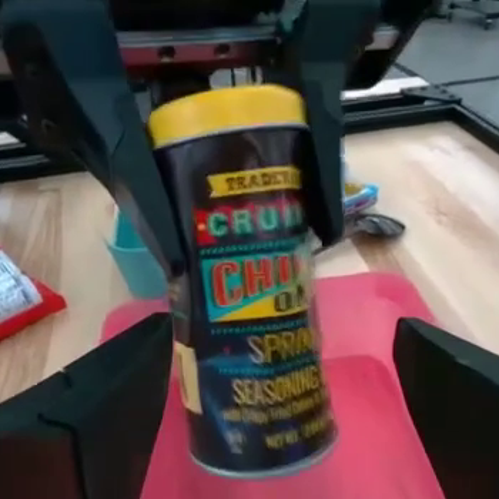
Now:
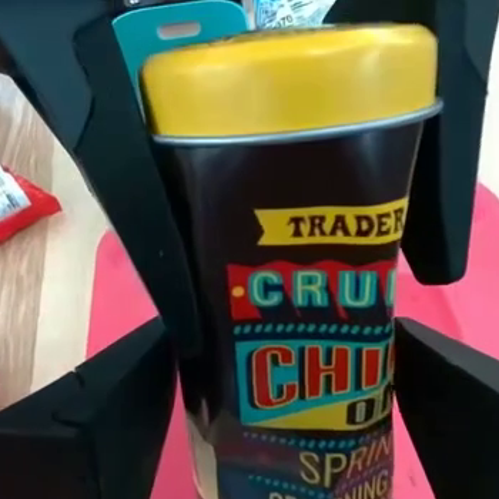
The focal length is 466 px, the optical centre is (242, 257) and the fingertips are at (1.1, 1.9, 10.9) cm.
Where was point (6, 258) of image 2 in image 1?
[15, 348]
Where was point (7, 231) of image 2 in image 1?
[20, 324]
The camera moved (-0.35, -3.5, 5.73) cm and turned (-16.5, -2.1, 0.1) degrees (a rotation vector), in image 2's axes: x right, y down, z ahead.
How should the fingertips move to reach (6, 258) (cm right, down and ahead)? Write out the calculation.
Same point in image 1: (15, 348)
Lens distortion: small
Corrected for the turn = (15, 348) rotated by (16.5, 2.1, -0.1) degrees = (39, 213)
Parallax in y = 213 - 258 = -45 px
Pixels from centre = 213 - 257 = -44 px
Depth = (focal length * move down - pixels from centre * move ahead) / parallax = (466 * (-3.5) - (-44) * 5.73) / (-45) = (-1631 - (-252.12)) / (-45) = -1378.88 / (-45) = 30.6 cm
Right of the camera: about -15.6 cm
Down from the camera: about 0.1 cm
From the fingertips = (right, down, depth) - fingertips = (-15.6, 0.1, 30.6) - (1.1, 1.9, 10.9) = (-16.7, -1.8, 19.7) cm
Between the fingers? no
